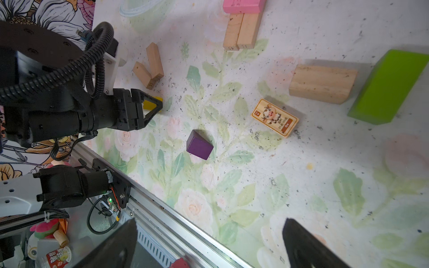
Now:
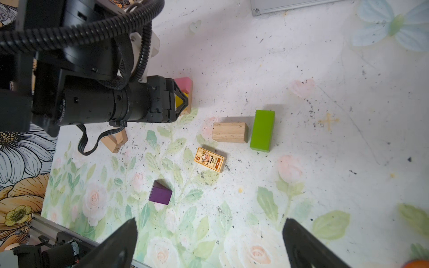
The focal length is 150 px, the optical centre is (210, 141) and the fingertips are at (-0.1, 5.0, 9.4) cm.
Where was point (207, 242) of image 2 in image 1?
[248, 211]
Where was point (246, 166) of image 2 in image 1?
[329, 137]
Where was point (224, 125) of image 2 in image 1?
[316, 70]
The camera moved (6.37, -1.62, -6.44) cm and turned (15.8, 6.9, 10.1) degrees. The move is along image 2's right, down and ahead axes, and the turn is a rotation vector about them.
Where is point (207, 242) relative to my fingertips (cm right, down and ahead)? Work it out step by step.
In image 1: (248, 211)
Lens distortion: small
With the camera's turn undone = (248, 211) rotated by (-15.8, -6.9, -10.1) degrees = (252, 259)
Disparity in x = 252 - 207 = 45 px
Pixels from centre = 252 - 210 = 42 px
Depth = (focal length × move right - pixels from centre × move ahead) / disparity = (150 × 6.37 - 42 × (-6.44)) / 45 = (955.5 - (-270.48)) / 45 = 1225.98 / 45 = 27.2 cm
Right of the camera ≈ -0.6 cm
Down from the camera ≈ 17.0 cm
Offset = (right, down, depth) - fingertips = (-0.6, 17.0, 27.2) - (-0.1, 5.0, 9.4) = (-0.5, 12.0, 17.8) cm
Would the fingertips close on that exact spot? no
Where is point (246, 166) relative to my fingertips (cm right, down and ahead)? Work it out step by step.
In image 1: (329, 137)
Lens distortion: small
With the camera's turn undone = (329, 137) rotated by (-15.8, -6.9, -10.1) degrees = (304, 159)
Disparity in x = 304 - 246 = 58 px
Pixels from centre = 304 - 210 = 94 px
Depth = (focal length × move right - pixels from centre × move ahead) / disparity = (150 × 6.37 - 94 × (-6.44)) / 58 = (955.5 - (-605.36)) / 58 = 1560.86 / 58 = 26.9 cm
Right of the camera ≈ 6.5 cm
Down from the camera ≈ 4.2 cm
Offset = (right, down, depth) - fingertips = (6.5, 4.2, 26.9) - (-0.1, 5.0, 9.4) = (6.6, -0.8, 17.5) cm
Would the fingertips close on that exact spot? no
